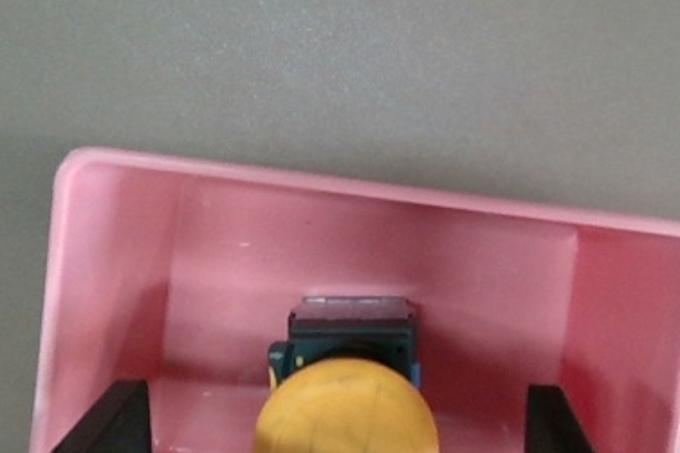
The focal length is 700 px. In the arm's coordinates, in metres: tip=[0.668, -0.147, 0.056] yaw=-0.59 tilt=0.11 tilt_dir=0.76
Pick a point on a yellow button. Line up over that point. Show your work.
Yellow button: at (347, 434)
Spot straight below the gripper: (344, 406)
Offset right in the picture ≈ 0.001 m
Offset up in the picture ≈ 0.003 m
Picture right, in the arm's axes = (cos(yaw), sin(yaw)) = (cos(-0.59), sin(-0.59)) = (0.831, -0.556)
Picture up, in the arm's axes = (-sin(yaw), cos(yaw)) = (0.556, 0.831)
Move = offset right · picture right + offset up · picture up = 0.001 · (0.831, -0.556) + 0.003 · (0.556, 0.831) = (0.002, 0.002) m
New position = tip + move = (0.668, -0.147) + (0.002, 0.002) = (0.670, -0.145) m
Distance to move = √(0.002² + 0.002²) = 0.003 m
Lined up already (within 0.02 m)? 0.003 < 0.02, so yes
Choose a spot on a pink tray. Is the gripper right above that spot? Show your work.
Pink tray: at (183, 258)
Spot straight below the gripper: (344, 406)
Offset right in the picture ≈ -0.052 m
Offset up in the picture ≈ 0.028 m
Picture right, in the arm's axes = (cos(yaw), sin(yaw)) = (cos(-0.59), sin(-0.59)) = (0.831, -0.556)
Picture up, in the arm's axes = (-sin(yaw), cos(yaw)) = (0.556, 0.831)
Move = offset right · picture right + offset up · picture up = -0.052 · (0.831, -0.556) + 0.028 · (0.556, 0.831) = (-0.028, 0.052) m
New position = tip + move = (0.668, -0.147) + (-0.028, 0.052) = (0.640, -0.095) m
Distance to move = √((-0.028)² + 0.052²) = 0.059 m
Lined up (within 0.02 m)? 0.059 ≥ 0.02, so no
